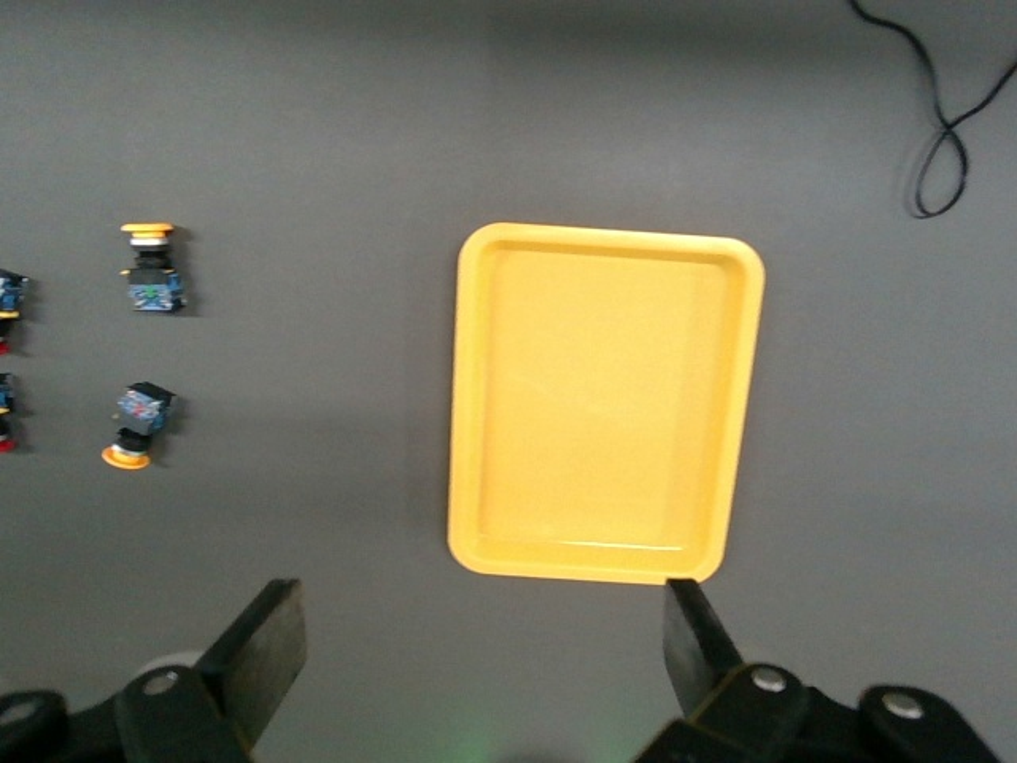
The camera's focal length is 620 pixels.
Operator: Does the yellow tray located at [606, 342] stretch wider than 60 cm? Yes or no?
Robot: No
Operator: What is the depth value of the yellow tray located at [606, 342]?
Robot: 57.4 cm
